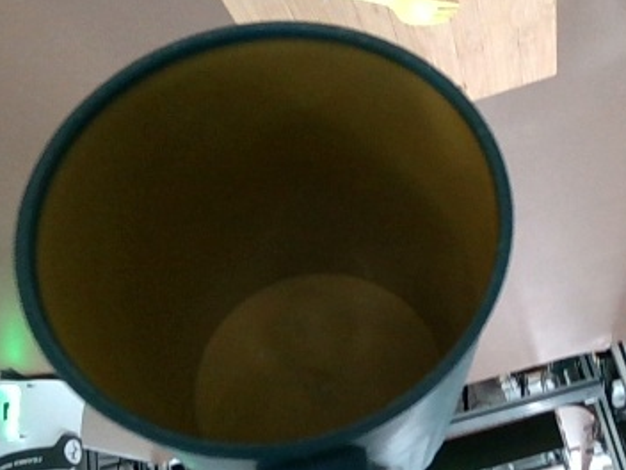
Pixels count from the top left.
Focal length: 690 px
the surface at column 532, row 216 further from lens than the surface at column 594, row 399
Return a boolean.
Answer:
False
How far does the camera sit from the surface at column 148, row 105 in metres?
Answer:
About 0.135 metres
Could you estimate how far the surface at column 45, row 70 is from the camera in metres?
Answer:
About 0.565 metres
i need the depth for the surface at column 379, row 235
Report lengths in metres.
Answer:
About 0.177 metres
Estimate the distance from the camera to the surface at column 77, row 237. Report lengths in metres.
Answer:
About 0.132 metres
distance camera the surface at column 454, row 253
Report lengths in metres.
Answer:
About 0.152 metres
